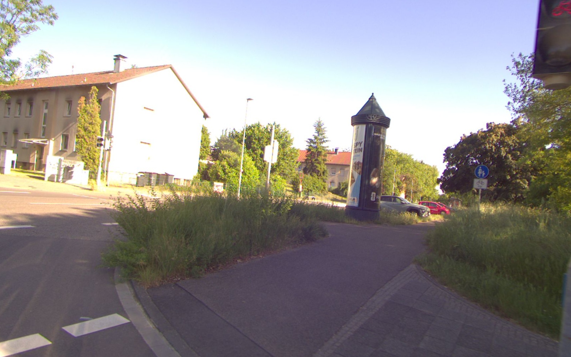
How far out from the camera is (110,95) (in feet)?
90.7

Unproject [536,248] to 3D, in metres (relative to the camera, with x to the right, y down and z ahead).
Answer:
(4.52, 1.21, 6.01)

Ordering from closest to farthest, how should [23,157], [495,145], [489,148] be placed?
[23,157]
[489,148]
[495,145]

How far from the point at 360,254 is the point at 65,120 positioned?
31515mm

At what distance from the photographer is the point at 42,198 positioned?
525 inches

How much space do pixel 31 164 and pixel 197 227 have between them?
3421 centimetres

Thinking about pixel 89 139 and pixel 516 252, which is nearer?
pixel 516 252

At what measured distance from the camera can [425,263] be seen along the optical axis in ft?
20.5

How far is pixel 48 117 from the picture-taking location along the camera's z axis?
31.3 metres

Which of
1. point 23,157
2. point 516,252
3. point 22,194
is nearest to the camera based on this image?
point 516,252

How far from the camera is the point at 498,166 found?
39.7m

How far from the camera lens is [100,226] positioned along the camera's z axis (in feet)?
29.1

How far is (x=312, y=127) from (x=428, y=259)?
49.4 m

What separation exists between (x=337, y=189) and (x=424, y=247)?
2453 inches

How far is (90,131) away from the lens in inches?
885

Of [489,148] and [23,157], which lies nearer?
[23,157]

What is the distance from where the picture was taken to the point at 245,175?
112ft

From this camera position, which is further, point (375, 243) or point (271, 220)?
point (375, 243)

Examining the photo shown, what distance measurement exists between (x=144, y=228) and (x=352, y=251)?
12.8ft

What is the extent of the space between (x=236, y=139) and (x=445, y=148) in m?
28.0

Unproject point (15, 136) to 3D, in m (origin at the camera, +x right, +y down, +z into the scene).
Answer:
(-25.68, -3.81, 34.90)

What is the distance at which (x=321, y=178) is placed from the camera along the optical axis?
175 ft

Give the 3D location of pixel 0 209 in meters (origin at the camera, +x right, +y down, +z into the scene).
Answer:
(-7.55, 0.80, 9.68)
